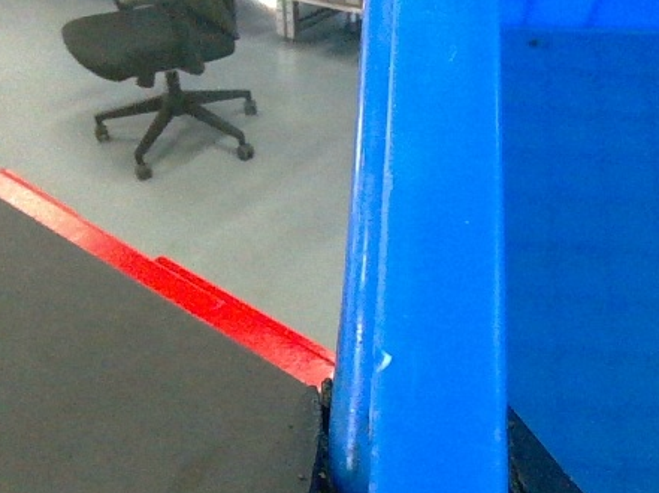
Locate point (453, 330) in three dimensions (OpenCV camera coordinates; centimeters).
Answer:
(1.5, 1.0, 7.1)

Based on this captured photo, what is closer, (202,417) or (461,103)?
(461,103)

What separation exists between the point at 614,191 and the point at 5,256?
531 millimetres

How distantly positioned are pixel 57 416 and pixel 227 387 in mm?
118

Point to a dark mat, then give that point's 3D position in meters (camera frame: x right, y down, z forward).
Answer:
(59, 426), at (-0.185, 0.124, 0.413)

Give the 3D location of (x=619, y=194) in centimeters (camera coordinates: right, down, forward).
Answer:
(12.2, -2.2, 25.0)

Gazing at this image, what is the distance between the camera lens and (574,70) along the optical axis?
0.899 ft

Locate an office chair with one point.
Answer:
(162, 30)

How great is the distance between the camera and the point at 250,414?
0.41 meters

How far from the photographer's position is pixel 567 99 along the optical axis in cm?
26.9

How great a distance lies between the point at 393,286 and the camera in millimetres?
74

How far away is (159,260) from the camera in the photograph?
2.034 ft

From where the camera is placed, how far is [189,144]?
7.139ft

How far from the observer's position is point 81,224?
616 mm

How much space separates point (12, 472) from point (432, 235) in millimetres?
405

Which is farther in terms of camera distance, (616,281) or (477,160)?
(616,281)

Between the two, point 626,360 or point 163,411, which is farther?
point 163,411

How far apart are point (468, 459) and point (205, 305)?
492mm

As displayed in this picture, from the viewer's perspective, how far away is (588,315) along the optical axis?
0.23 meters
